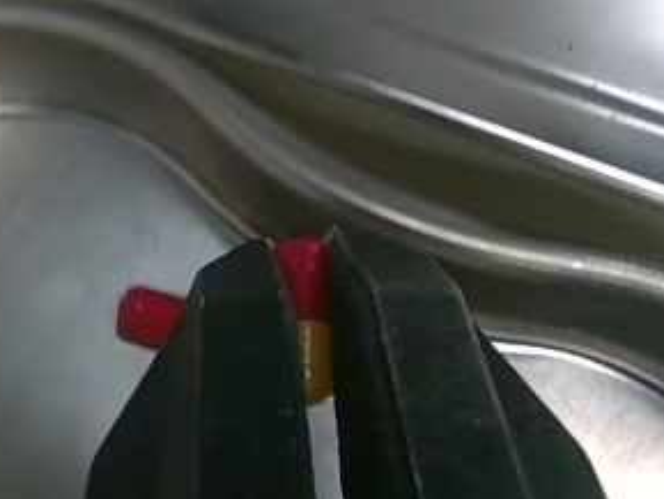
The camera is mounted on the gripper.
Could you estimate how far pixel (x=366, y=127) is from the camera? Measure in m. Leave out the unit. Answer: 0.124
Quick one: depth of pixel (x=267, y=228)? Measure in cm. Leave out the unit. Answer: 13.1
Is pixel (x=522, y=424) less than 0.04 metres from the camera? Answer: no
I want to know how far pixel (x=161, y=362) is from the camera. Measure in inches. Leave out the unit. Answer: 3.0
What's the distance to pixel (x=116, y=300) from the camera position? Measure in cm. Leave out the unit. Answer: 13.0
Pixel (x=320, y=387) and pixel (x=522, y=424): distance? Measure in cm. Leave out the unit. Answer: 2.8
